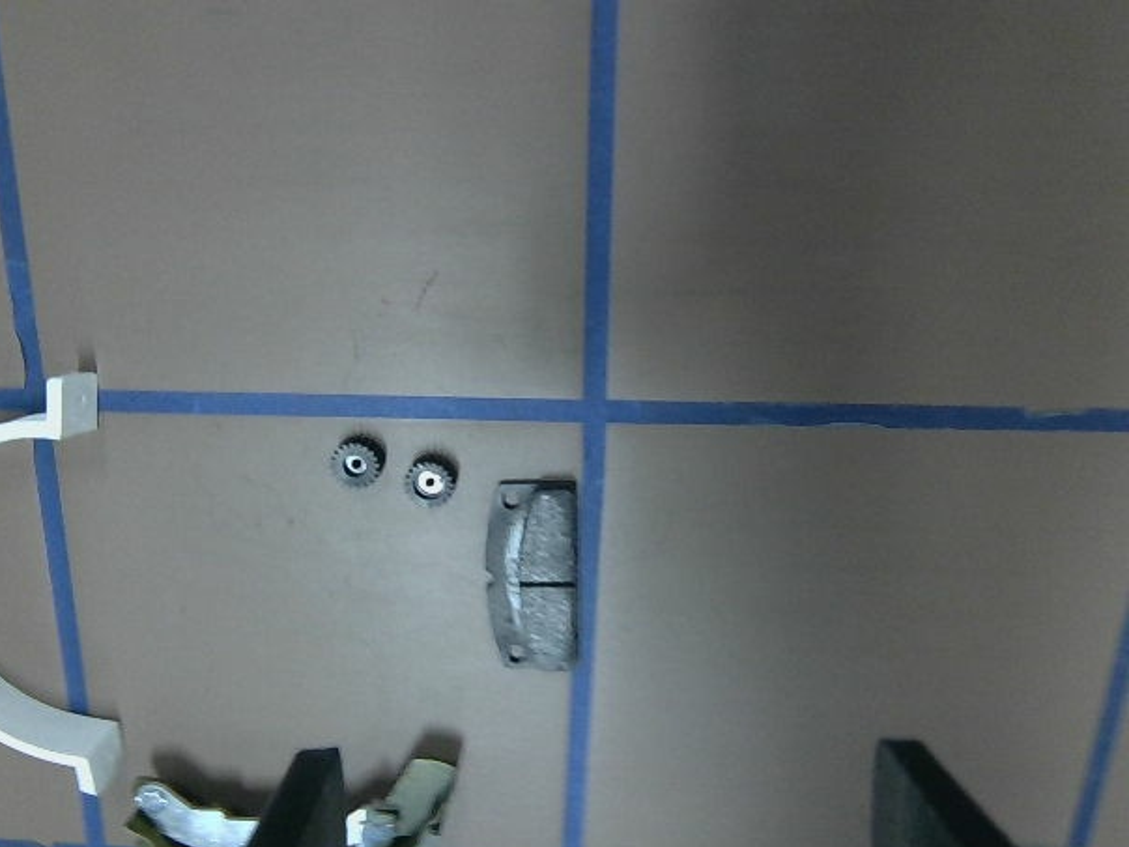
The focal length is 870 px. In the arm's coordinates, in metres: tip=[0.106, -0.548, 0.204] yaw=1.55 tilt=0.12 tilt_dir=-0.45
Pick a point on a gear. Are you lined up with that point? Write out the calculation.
Gear: at (357, 459)
Going straight down, the gripper lands at: (593, 472)
Error right in the picture ≈ -0.101 m
Error up in the picture ≈ 0.008 m
Picture right, in the arm's axes = (cos(yaw), sin(yaw)) = (cos(1.55), sin(1.55)) = (0.021, 1.000)
Picture up, in the arm's axes = (-sin(yaw), cos(yaw)) = (-1.000, 0.021)
Move = error right · picture right + error up · picture up = -0.101 · (0.021, 1.000) + 0.008 · (-1.000, 0.021) = (-0.010, -0.101) m
Goal = tip + move = (0.106, -0.548) + (-0.010, -0.101) = (0.096, -0.649) m
Distance to move = √((-0.010)² + (-0.101)²) = 0.101 m
Lined up (within 0.02 m)? 0.101 ≥ 0.02, so no
